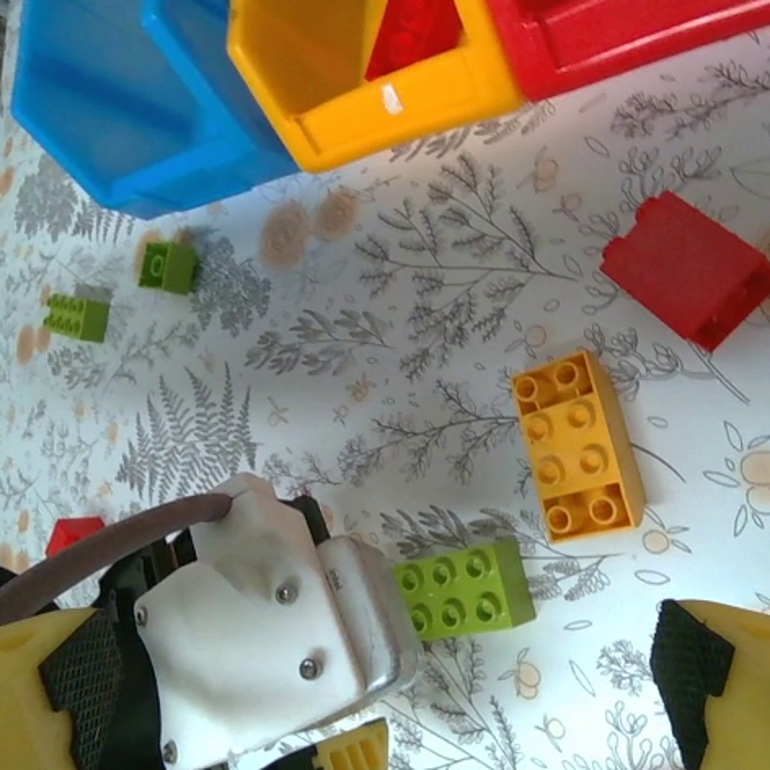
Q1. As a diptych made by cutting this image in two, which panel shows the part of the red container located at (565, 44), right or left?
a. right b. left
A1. a.

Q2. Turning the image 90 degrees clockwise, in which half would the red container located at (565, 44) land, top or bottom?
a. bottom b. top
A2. a.

